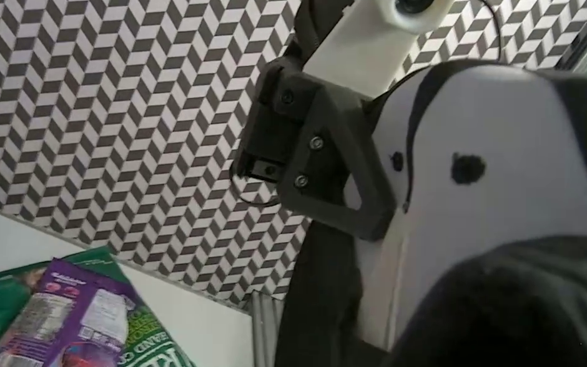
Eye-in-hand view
1. So how far away from us is point (5, 249) in this picture in centimetres? Return JSON.
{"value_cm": 58.3}
2. How much more remote from the camera is point (459, 159) than point (571, 179) in centimetres? Return JSON.
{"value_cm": 2.4}
3. How do point (456, 42) and point (413, 35) compare, which is closer to the camera? Return JSON.
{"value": "point (413, 35)"}
4. In this picture, how far from the camera is point (14, 95) in centimetres? Return JSON.
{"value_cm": 60.0}
5. distance camera point (248, 65)
In centimetres, please. Return JSON.
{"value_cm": 63.1}
